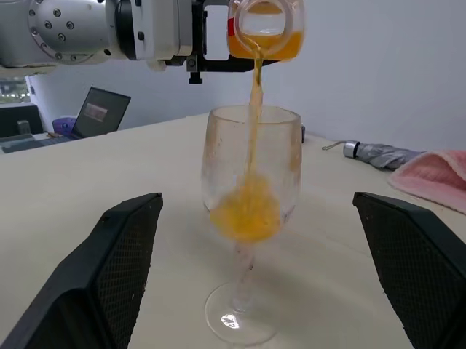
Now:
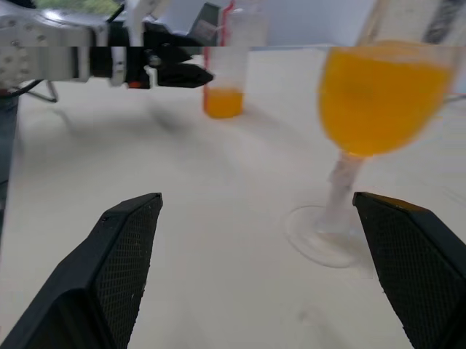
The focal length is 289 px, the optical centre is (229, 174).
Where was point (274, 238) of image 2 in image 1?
[195, 333]
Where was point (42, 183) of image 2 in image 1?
out of view
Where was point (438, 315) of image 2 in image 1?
on the gripper
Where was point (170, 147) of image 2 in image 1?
hidden
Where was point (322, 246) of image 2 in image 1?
[241, 325]
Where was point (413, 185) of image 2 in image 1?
[308, 236]
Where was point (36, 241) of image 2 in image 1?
out of view
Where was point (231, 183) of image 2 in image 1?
hidden
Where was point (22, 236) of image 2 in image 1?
out of view
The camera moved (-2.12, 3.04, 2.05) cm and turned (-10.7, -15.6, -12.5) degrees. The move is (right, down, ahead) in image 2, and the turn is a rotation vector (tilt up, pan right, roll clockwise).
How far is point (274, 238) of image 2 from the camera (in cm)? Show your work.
Same point in image 1: (195, 333)
Lens distortion: small
Without the rotation = (195, 333) rotated by (10.7, 15.6, 12.5) degrees = (248, 266)
Parallax in y = 266 - 238 = 28 px
Pixels from centre = 266 - 174 = 92 px
Depth = (focal length * move down - pixels from centre * move ahead) / parallax = (289 * 3.04 - 92 * 2.05) / 28 = (878.56 - 188.6) / 28 = 689.96 / 28 = 24.6 cm
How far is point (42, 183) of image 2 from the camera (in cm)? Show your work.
Same point in image 1: out of view, so can't triangulate
Depth by eye ≈ 28.0 cm
